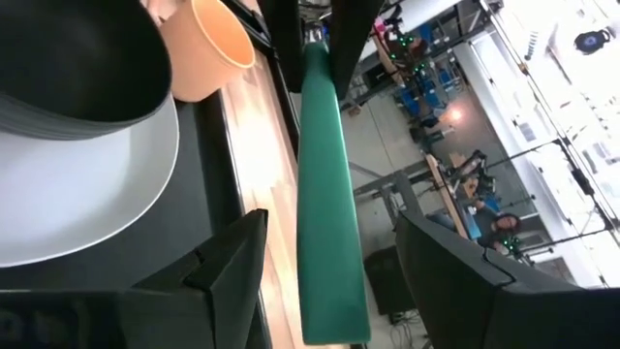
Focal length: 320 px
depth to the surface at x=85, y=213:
0.22 m
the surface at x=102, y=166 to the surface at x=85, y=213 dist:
0.04 m
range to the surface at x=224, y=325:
0.07 m
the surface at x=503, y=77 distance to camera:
4.17 m
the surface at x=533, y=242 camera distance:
3.88 m
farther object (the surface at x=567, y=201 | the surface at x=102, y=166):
the surface at x=567, y=201
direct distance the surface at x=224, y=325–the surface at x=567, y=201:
4.89 m
